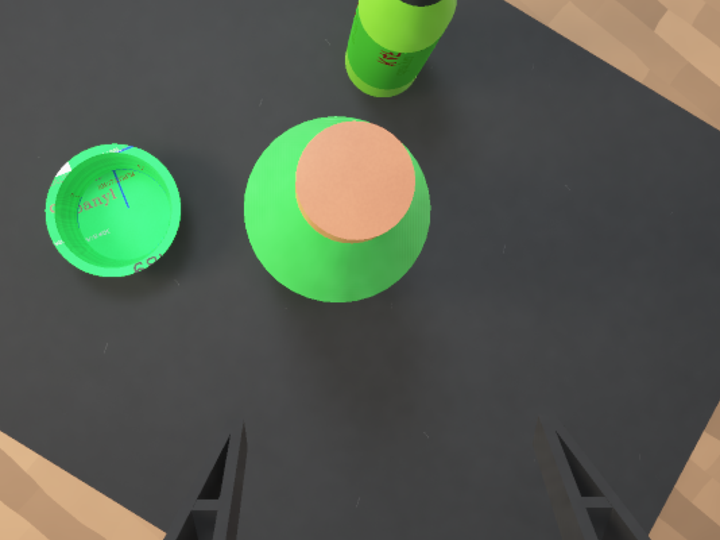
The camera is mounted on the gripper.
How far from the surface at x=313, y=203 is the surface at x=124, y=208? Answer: 0.216 m
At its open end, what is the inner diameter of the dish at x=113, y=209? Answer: 0.059 m
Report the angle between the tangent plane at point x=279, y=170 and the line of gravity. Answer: 26°
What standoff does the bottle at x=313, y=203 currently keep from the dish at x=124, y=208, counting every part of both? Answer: 0.041 m
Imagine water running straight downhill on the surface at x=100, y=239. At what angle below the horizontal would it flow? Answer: 0°
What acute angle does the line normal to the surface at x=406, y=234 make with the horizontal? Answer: 26°
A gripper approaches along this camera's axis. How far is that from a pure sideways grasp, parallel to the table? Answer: 84°
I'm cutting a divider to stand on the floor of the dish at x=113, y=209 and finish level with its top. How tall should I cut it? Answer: 0.022 m
